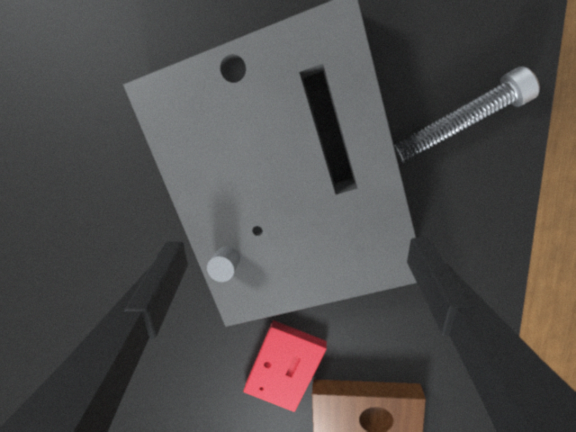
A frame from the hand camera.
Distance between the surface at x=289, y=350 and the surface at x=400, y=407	12 cm
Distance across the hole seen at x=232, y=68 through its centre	2 cm
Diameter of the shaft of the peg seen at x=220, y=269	2 cm
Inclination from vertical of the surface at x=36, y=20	90 deg
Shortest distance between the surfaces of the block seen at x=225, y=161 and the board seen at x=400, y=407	10 cm
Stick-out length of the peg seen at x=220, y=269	2 cm
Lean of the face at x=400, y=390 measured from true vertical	0 deg
